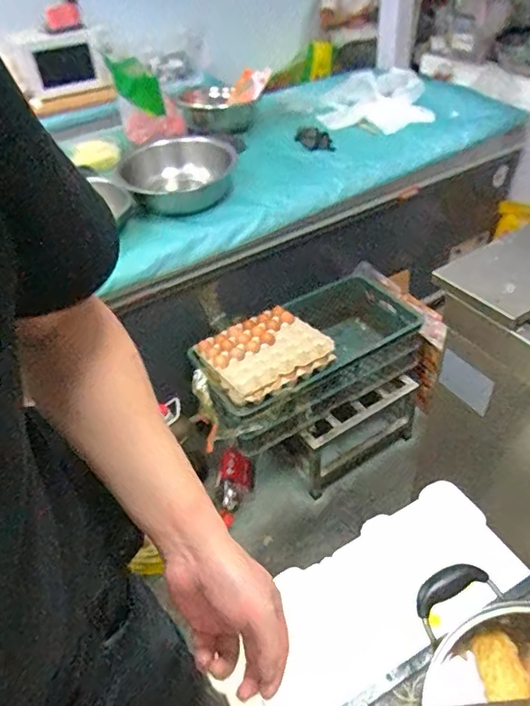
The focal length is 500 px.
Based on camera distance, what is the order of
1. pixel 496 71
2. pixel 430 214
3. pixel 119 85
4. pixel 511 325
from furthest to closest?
pixel 496 71
pixel 430 214
pixel 119 85
pixel 511 325

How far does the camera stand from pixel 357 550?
0.767m

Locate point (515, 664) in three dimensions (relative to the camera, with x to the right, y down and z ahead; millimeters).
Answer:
(252, 314, 508)

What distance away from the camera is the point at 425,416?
72.09 inches

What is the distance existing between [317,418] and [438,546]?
74.7 centimetres

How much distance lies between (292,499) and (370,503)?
255mm

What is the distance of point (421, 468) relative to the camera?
1771 mm

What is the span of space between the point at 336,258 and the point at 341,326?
0.806 feet

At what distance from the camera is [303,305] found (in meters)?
1.868

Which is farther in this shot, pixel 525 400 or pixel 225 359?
pixel 225 359

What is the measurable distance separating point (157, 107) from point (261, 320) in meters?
0.765

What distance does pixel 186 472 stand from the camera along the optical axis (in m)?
0.433

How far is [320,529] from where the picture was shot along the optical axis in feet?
5.328

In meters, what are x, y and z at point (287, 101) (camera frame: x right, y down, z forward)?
(0.092, -1.056, 2.110)

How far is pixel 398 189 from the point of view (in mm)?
1683

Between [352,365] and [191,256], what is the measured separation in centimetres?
56.8

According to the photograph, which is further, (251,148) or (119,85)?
(251,148)

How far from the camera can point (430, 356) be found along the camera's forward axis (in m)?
1.632

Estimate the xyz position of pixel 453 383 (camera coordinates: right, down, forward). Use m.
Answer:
(0.323, 0.053, 0.863)

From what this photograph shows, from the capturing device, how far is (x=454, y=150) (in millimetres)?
1736

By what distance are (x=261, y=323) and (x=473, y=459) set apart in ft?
2.822

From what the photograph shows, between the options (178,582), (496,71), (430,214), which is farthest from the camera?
(496,71)

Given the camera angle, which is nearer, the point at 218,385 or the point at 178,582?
the point at 178,582
